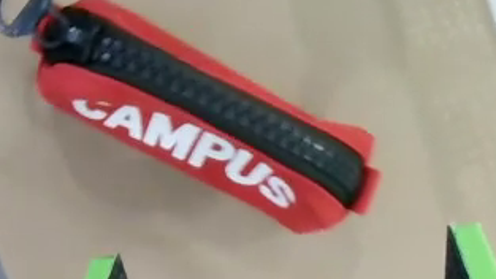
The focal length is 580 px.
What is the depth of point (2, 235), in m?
0.36
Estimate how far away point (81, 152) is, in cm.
37.8
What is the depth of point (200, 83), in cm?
29.0
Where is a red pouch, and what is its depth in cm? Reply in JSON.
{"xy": [202, 121], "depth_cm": 29.2}
